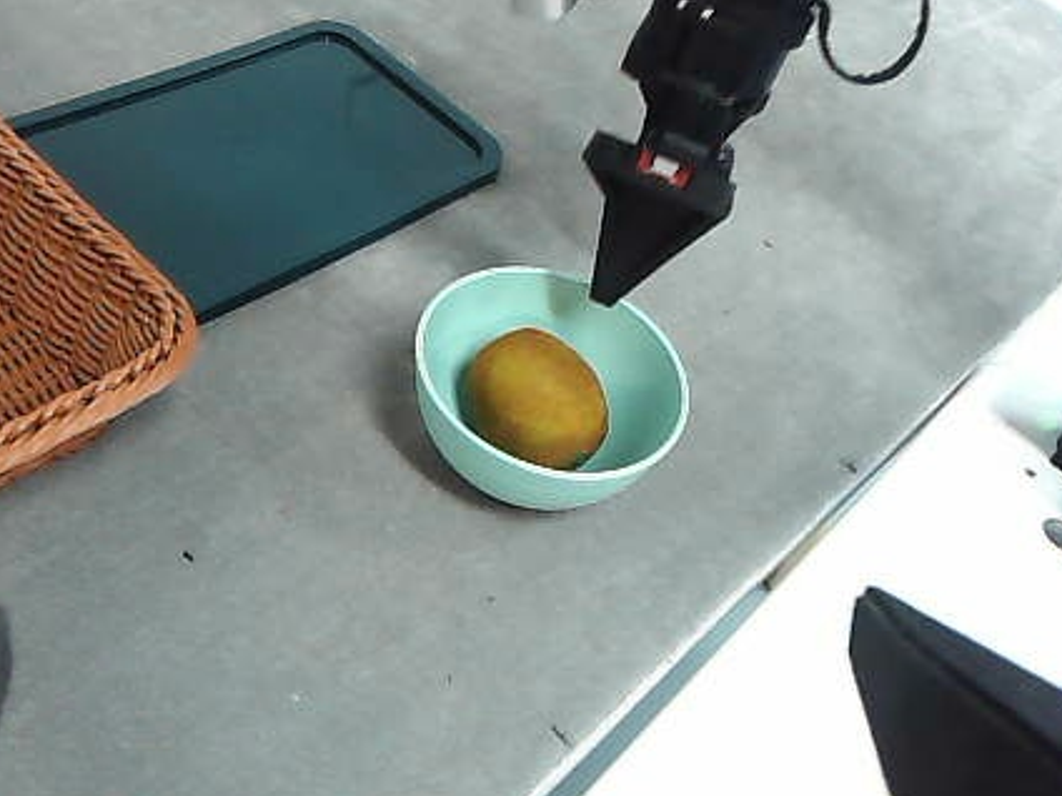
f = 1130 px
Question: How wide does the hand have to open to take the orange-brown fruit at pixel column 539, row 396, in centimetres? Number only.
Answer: 6.6

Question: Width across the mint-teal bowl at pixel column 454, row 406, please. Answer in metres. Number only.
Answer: 0.119

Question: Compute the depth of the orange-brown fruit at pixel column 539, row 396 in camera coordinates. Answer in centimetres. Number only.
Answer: 48.3

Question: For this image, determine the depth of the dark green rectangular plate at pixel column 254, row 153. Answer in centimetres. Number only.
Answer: 61.4

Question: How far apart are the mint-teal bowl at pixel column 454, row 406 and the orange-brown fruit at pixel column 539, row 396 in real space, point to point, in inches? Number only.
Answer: 1.8

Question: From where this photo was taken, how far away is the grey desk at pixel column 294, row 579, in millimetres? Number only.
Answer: 447

